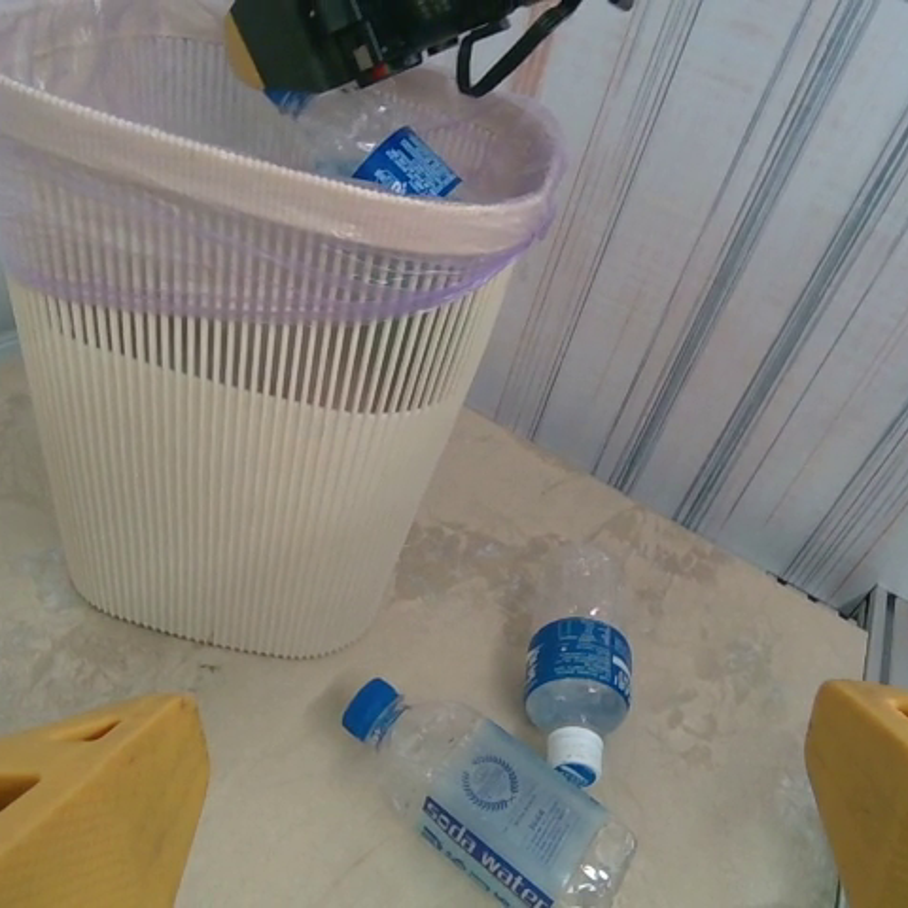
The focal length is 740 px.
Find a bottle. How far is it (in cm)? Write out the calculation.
Pixel: (536, 842)
Endpoints: (441, 852), (525, 747)
Apparent size = sqrt((525 - 441)^2 + (852 - 747)^2) = 134 px
True size ≈ 6.6 cm
Distance from the camera = focal length * true size / apparent size = 740 * 6.6 / 134 = 36.4 cm
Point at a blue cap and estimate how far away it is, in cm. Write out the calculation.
Pixel: (377, 698)
Endpoints: (350, 731), (387, 683)
Apparent size = sqrt((387 - 350)^2 + (731 - 683)^2) = 61 px
True size ≈ 3.1 cm
Distance from the camera = focal length * true size / apparent size = 740 * 3.1 / 61 = 37.6 cm
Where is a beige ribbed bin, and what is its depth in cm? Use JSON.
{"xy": [256, 335], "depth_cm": 30.1}
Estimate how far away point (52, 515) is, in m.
0.485
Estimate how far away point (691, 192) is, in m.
0.612
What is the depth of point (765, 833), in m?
0.446
